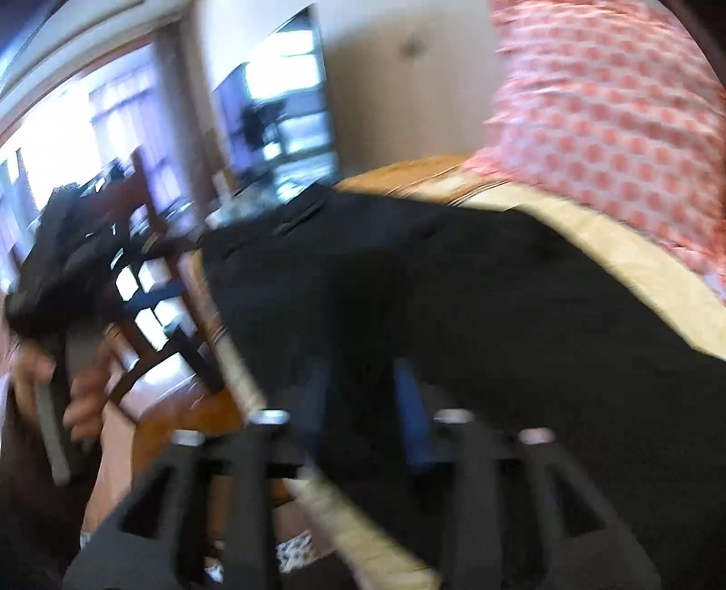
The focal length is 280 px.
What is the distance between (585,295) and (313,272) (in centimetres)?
21.3

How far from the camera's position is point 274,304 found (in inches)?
7.87

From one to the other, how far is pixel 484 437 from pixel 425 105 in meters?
0.75

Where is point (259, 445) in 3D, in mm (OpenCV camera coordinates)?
(-27, 39, 63)

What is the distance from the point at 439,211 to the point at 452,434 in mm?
244

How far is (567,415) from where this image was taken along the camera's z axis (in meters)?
0.11

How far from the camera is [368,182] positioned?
456 millimetres

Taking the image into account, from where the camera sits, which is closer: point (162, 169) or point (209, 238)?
point (209, 238)

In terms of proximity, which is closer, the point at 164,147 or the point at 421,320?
the point at 421,320

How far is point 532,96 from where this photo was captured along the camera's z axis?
0.962 ft

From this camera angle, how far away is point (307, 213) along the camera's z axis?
313 millimetres

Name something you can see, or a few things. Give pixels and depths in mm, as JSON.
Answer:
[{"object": "wooden chair", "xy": [153, 294], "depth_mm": 217}, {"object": "pants", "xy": [477, 295], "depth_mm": 185}]

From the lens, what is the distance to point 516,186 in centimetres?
37.5

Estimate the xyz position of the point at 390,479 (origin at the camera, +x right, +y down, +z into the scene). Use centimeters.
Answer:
(1.3, 8.1, 10.4)

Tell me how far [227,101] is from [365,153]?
1.08 m

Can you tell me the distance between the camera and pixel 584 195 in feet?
0.95

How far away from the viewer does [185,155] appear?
236.4 cm

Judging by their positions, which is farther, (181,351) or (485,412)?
(181,351)
